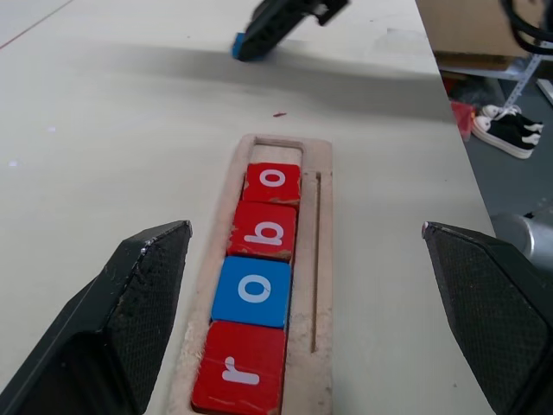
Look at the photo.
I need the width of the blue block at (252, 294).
Approximately 31 millimeters
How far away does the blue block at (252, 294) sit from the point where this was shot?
Approximately 149 millimeters
